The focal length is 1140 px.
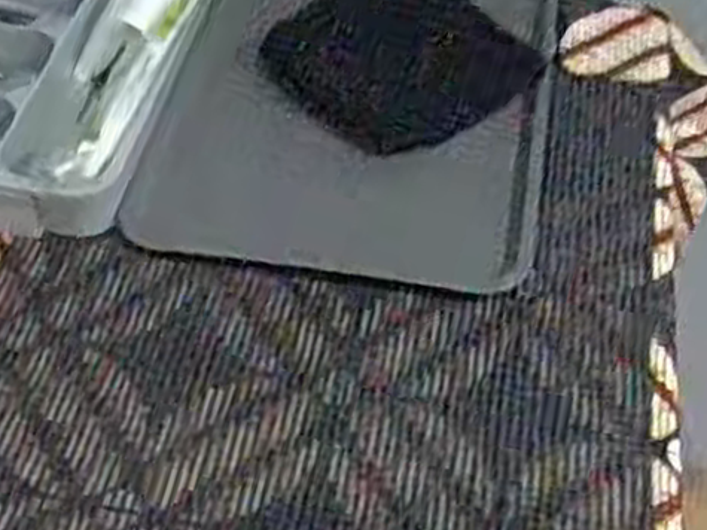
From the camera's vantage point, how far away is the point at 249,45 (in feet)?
2.876

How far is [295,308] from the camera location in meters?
0.749

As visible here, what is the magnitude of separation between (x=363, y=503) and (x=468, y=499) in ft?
0.198

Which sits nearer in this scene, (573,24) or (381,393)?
(381,393)

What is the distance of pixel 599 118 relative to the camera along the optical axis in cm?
92.3

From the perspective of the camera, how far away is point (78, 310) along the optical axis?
0.753 meters

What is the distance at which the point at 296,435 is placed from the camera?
0.695 meters

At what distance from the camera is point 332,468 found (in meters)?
0.681

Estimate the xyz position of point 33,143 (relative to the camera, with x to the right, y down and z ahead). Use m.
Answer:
(-0.259, -0.098, 0.913)

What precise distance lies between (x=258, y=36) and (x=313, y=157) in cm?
11.0

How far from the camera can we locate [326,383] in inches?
28.23

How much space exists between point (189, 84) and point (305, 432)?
0.313 m

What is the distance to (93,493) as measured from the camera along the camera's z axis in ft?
2.197

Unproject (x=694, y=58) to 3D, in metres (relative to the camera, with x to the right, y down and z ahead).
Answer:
(0.308, -0.187, 1.022)

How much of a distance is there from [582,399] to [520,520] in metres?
0.095

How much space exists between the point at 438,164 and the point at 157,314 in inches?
11.74

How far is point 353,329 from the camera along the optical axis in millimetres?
746

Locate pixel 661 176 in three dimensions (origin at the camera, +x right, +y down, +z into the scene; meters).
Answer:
(0.232, -0.068, 0.862)

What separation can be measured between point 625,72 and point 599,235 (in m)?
0.169

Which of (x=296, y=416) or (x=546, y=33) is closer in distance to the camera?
(x=296, y=416)
